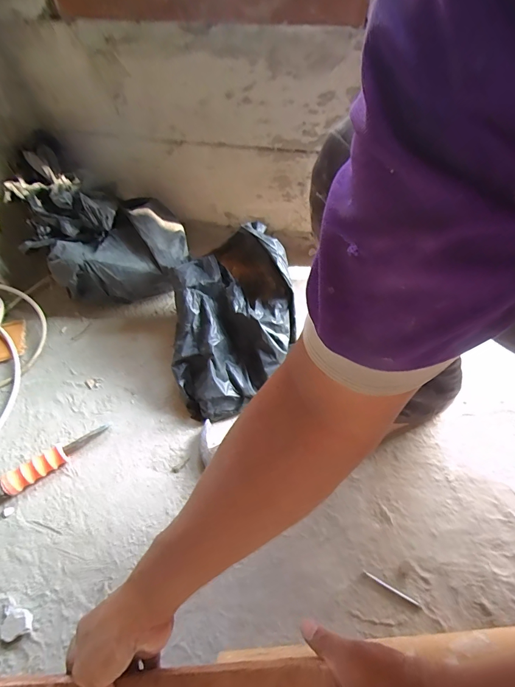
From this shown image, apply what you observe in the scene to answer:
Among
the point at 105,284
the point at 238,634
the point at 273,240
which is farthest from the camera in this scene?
the point at 105,284

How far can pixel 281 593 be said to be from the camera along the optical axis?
46.8cm

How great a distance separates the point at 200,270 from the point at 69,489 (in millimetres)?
397

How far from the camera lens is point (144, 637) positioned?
12.73 inches

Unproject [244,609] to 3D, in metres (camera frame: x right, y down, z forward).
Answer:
(-0.016, 0.335, 0.457)

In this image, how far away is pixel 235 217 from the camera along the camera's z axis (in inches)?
33.72

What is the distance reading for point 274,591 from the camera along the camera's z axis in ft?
1.542

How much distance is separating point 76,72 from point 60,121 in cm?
13.6

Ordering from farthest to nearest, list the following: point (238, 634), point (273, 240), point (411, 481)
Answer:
point (273, 240), point (411, 481), point (238, 634)

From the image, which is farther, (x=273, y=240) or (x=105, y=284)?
(x=105, y=284)

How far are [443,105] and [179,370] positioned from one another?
515 mm

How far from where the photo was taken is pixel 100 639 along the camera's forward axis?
0.313 metres

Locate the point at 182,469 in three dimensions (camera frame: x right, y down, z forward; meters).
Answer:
(-0.115, 0.192, 0.552)

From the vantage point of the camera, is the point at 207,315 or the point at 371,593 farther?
the point at 207,315

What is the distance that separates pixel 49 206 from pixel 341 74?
559mm

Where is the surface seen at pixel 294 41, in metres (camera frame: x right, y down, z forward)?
(0.058, -0.466, 0.560)

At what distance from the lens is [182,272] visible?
611 mm

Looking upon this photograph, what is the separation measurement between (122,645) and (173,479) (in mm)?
238

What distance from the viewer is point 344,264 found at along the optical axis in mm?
189

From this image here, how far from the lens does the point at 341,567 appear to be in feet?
1.580

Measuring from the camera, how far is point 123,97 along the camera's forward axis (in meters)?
0.698

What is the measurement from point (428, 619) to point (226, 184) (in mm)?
811

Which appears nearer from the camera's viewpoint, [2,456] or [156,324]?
[2,456]
